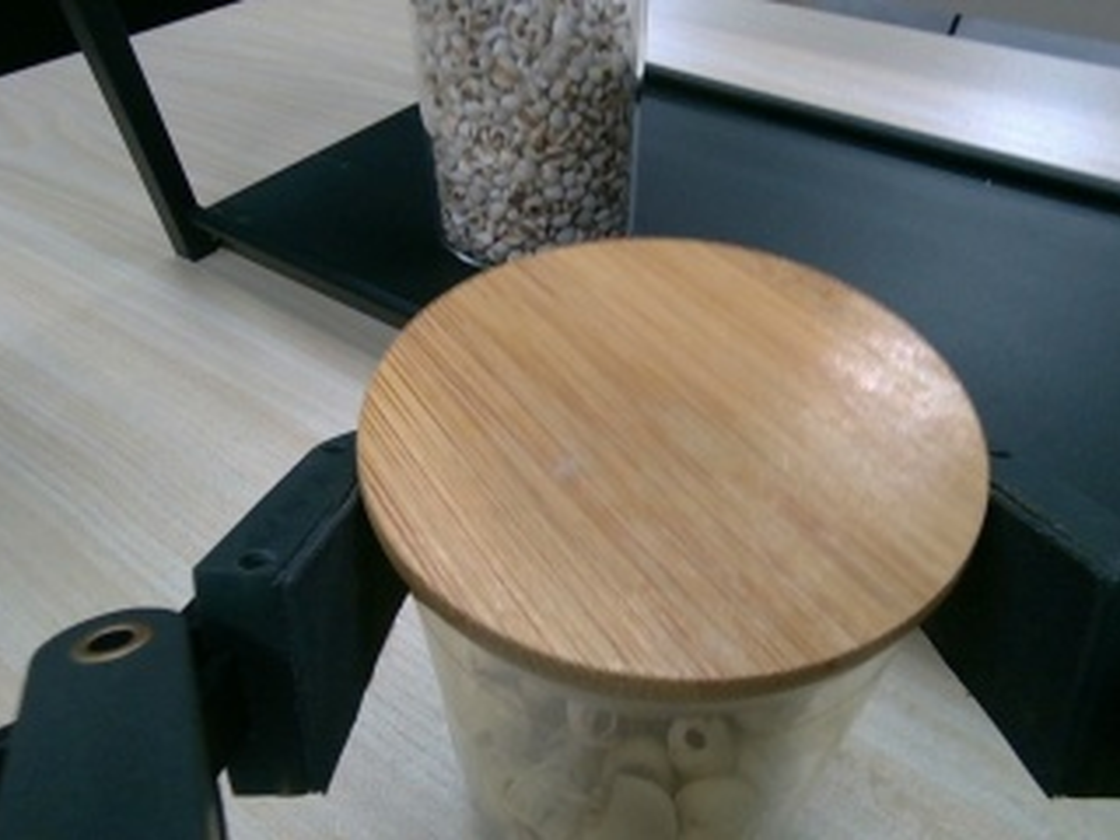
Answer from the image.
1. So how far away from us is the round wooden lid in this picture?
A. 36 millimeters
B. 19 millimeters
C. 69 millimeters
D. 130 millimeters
C
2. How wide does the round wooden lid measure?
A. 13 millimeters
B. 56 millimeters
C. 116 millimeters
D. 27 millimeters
B
